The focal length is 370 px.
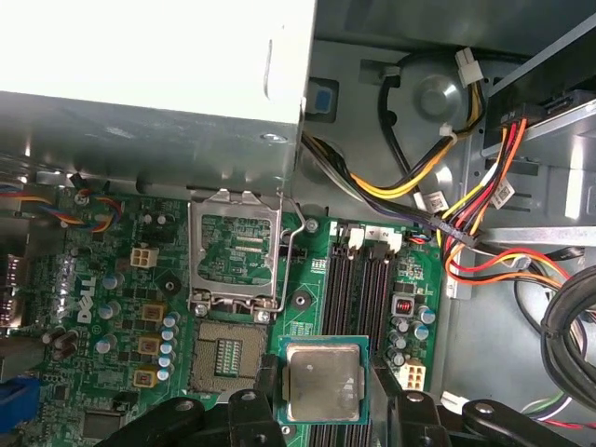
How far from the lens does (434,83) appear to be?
0.740 feet

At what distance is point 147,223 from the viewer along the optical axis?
7.83 inches

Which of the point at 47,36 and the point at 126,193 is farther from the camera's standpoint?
the point at 126,193

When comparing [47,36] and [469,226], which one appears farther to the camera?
[469,226]

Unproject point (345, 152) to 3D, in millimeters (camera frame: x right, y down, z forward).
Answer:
(29, -47, 224)

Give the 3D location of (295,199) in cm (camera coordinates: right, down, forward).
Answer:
(-0.2, -1.7, 22.3)

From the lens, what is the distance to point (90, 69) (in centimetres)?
7.0

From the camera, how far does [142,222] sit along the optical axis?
20.9 cm

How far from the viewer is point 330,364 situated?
155 mm

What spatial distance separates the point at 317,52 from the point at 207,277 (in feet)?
0.491

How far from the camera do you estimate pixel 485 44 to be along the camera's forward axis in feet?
0.676

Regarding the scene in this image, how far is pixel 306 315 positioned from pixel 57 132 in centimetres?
15.2

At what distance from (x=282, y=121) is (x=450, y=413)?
0.098 m

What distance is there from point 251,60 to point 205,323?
167 millimetres

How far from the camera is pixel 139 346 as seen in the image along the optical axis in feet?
0.659

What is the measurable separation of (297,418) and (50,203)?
17.0 centimetres

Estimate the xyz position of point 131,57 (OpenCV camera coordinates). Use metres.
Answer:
(-0.032, -0.033, 0.070)

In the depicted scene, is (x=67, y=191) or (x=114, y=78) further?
(x=67, y=191)

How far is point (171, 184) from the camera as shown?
21.6 cm

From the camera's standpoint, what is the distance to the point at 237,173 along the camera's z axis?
14.3cm

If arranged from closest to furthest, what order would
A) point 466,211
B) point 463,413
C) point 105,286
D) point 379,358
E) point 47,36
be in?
point 47,36, point 463,413, point 379,358, point 466,211, point 105,286

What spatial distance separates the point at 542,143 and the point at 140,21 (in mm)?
189

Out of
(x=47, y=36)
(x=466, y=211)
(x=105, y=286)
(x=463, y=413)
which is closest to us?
(x=47, y=36)
